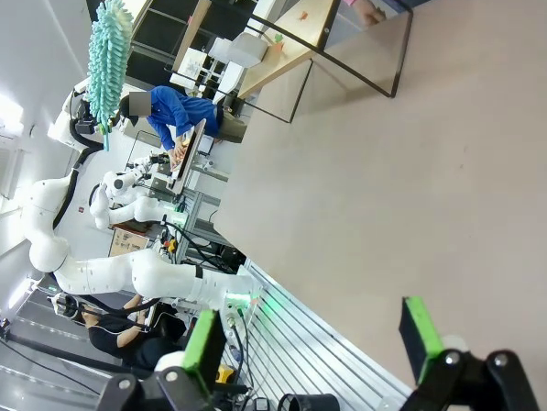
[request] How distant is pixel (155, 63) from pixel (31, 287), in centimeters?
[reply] 414
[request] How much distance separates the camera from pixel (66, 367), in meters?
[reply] 3.06
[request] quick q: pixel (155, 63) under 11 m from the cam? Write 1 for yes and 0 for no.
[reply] 1
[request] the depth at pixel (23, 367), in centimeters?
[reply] 267
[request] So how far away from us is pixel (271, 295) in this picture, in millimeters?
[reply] 937
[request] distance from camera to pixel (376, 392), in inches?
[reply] 20
